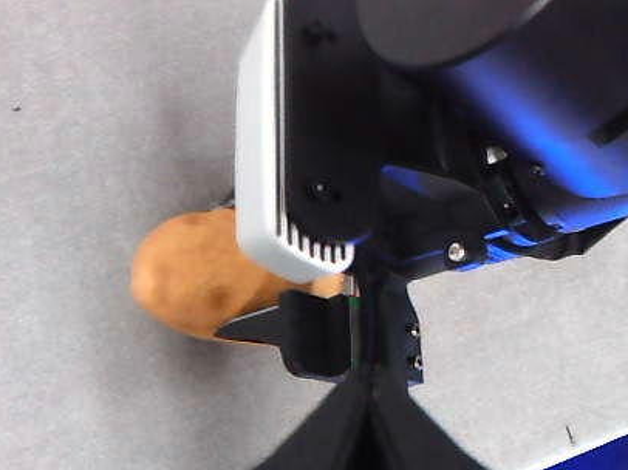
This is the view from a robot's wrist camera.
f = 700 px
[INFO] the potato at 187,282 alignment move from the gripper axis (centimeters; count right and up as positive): (-8, -5)
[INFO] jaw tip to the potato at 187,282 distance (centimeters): 19
